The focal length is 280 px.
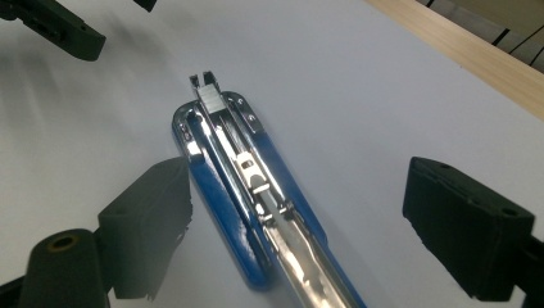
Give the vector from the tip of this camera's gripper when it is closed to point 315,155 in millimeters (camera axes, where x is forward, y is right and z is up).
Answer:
(82, 21, 5)

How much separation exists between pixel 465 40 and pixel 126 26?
373mm

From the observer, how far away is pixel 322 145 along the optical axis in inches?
7.88

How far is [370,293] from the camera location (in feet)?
0.476

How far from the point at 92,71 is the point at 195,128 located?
0.132 m

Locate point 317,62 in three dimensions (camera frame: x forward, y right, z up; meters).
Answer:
(0.255, 0.042, 0.084)

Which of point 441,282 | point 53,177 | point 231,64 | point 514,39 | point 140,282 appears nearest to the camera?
point 140,282

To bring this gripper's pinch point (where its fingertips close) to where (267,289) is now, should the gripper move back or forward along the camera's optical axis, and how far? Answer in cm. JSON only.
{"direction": "forward", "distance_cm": 3.2}

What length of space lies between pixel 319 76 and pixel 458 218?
191mm

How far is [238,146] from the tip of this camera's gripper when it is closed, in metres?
0.057

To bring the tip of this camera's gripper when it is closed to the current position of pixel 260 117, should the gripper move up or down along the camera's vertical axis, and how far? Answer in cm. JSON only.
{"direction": "up", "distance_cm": 3.4}

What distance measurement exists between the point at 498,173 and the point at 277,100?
6.50 inches

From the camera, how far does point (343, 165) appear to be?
0.191 m

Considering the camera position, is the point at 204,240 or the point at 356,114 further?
the point at 356,114

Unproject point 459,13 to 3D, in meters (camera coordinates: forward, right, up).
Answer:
(1.791, 1.220, 0.908)

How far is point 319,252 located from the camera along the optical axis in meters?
0.125

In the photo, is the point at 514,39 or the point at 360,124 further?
the point at 514,39

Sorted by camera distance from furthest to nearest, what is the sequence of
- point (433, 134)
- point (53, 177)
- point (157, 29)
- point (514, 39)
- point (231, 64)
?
point (514, 39), point (157, 29), point (231, 64), point (433, 134), point (53, 177)

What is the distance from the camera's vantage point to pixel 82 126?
20.4 cm

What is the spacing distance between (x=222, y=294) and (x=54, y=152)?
151 millimetres

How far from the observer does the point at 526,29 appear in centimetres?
101.3

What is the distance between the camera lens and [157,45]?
26.3 centimetres

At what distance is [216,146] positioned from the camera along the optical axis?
167 millimetres

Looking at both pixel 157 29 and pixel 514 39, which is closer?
pixel 157 29

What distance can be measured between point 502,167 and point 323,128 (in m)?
0.126

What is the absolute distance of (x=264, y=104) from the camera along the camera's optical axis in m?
0.222

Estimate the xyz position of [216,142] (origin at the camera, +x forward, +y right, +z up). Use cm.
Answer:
(16.8, -3.3, 0.6)
